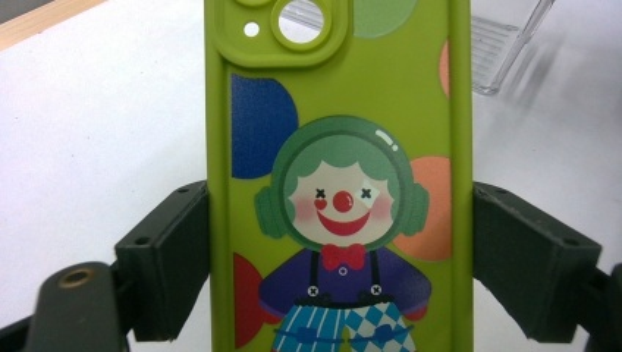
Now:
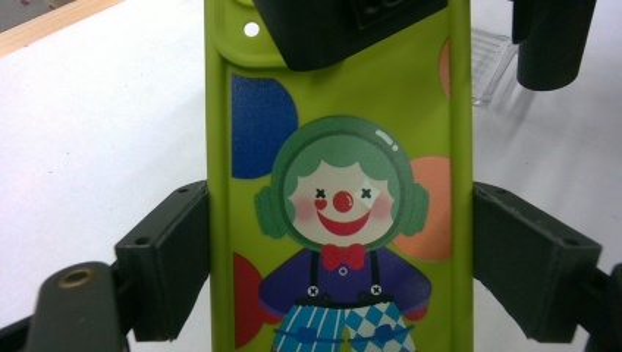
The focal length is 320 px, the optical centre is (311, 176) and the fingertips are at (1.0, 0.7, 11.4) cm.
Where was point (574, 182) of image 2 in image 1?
[580, 169]
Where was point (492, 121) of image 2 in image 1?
[500, 109]
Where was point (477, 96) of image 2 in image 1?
[486, 84]
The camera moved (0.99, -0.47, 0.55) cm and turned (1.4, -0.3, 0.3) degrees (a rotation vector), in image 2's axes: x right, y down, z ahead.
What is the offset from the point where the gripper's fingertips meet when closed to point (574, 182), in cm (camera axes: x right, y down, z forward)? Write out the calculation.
Same point in image 1: (580, 169)
Lens distortion: small
With the camera's turn undone = (580, 169) rotated by (-1.4, 0.3, -0.3) degrees = (583, 175)
Disparity in x = 583 - 574 = 9 px, too small to triangulate
Estimated depth ≈ 19.1 cm
Right of the camera ≈ 15.9 cm
Down from the camera ≈ 0.4 cm
From the fingertips = (right, down, depth) - fingertips = (15.9, 0.4, 19.1) - (1.0, 0.7, 11.4) = (14.9, -0.3, 7.7) cm
Between the fingers? no
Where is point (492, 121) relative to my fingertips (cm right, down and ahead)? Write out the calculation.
Same point in image 1: (500, 109)
Lens distortion: small
With the camera's turn undone = (500, 109) rotated by (-1.4, 0.3, -0.3) degrees = (501, 116)
Disparity in x = 501 - 492 = 9 px, too small to triangulate
Estimated depth ≈ 22.1 cm
Right of the camera = (x - centre x) × depth / focal length = (492 - 311) × 22.1 / 320 = 12.5 cm
Down from the camera = (y - centre y) × depth / focal length = (121 - 176) × 22.1 / 320 = -3.8 cm
From the fingertips = (right, down, depth) - fingertips = (12.5, -3.8, 22.1) - (1.0, 0.7, 11.4) = (11.5, -4.5, 10.7) cm
Between the fingers? no
